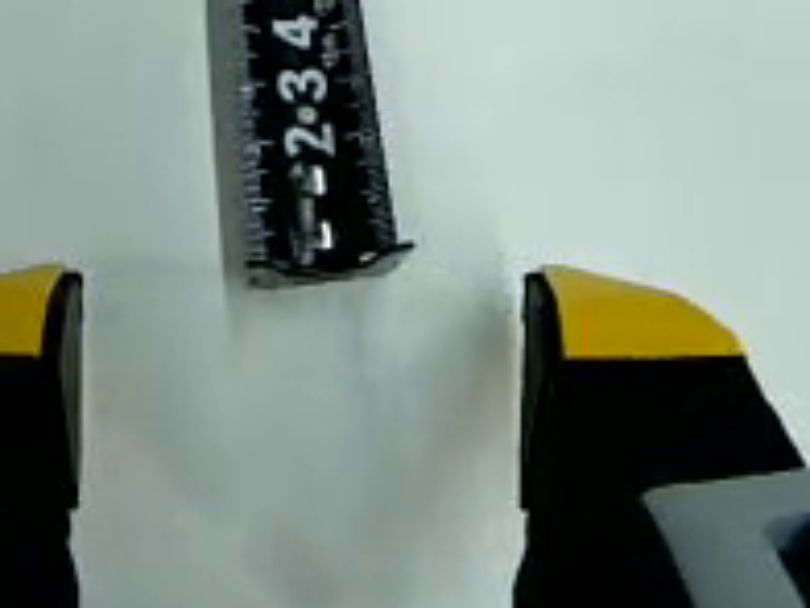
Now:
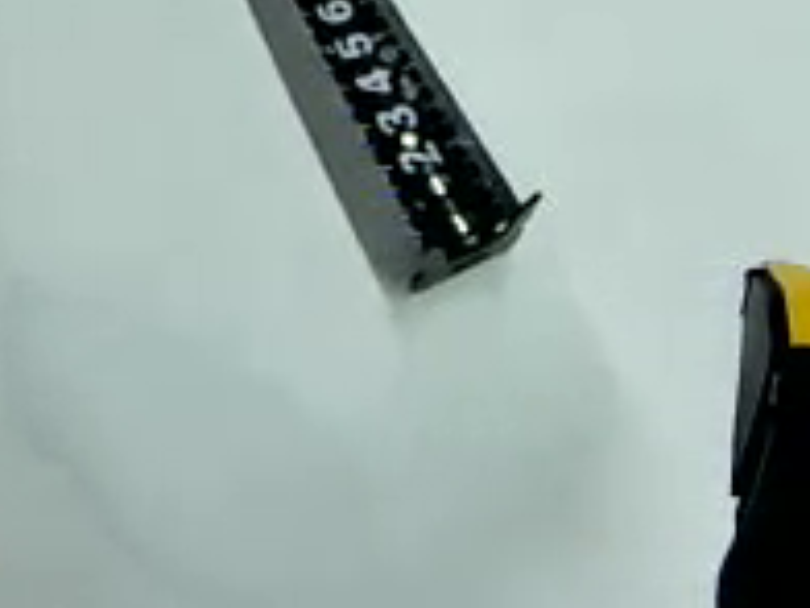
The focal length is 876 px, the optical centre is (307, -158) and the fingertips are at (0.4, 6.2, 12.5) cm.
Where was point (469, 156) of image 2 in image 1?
[364, 159]
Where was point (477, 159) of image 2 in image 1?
[371, 165]
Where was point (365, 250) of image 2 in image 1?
[221, 228]
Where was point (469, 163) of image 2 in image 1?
[361, 167]
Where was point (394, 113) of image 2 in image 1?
[302, 77]
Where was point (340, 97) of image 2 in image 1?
[245, 40]
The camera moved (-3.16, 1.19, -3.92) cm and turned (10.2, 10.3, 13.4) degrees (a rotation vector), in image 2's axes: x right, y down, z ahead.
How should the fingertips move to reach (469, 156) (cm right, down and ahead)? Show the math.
In image 1: (364, 159)
Lens distortion: noticeable, but triangulation still works here
Corrected for the turn = (364, 159) rotated by (-10.2, -10.3, -13.4) degrees = (303, 342)
Disparity in y = 342 − 156 = 186 px
Pixels from centre = 342 − (-158) = 500 px
Depth = (focal length × move down − pixels from centre × move ahead) ÷ disparity = (876 × 1.19 − 500 × (-3.92)) ÷ 186 = (1042.44 − (-1960)) ÷ 186 = 3002.44 ÷ 186 = 16.1 cm
Right of the camera ≈ 3.1 cm
Down from the camera ≈ 6.1 cm
From the fingertips = (right, down, depth) − fingertips = (3.1, 6.1, 16.1) − (0.4, 6.2, 12.5) = (2.7, -0.1, 3.6) cm
If I closed now, would that point be between the fingertips? no
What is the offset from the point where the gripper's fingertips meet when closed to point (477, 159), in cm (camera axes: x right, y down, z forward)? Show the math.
In image 1: (371, 165)
Lens distortion: noticeable, but triangulation still works here
Corrected for the turn = (371, 165) rotated by (-10.2, -10.3, -13.4) degrees = (311, 346)
Disparity in y = 346 − 159 = 187 px
Pixels from centre = 346 − (-158) = 504 px
Depth = (focal length × move down − pixels from centre × move ahead) ÷ disparity = (876 × 1.19 − 504 × (-3.92)) ÷ 187 = (1042.44 − (-1975.68)) ÷ 187 = 3018.12 ÷ 187 = 16.1 cm
Right of the camera ≈ 3.3 cm
Down from the camera ≈ 6.2 cm
From the fingertips = (right, down, depth) − fingertips = (3.3, 6.2, 16.1) − (0.4, 6.2, 12.5) = (2.9, 0.0, 3.6) cm
If I closed now, would that point be between the fingertips? no
